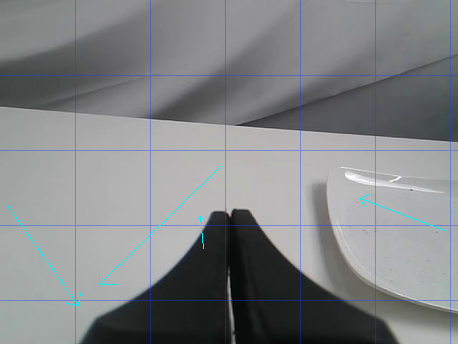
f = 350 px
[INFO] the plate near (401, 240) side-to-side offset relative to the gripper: Right 190 mm.
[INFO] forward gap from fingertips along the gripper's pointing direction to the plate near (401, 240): 236 mm.
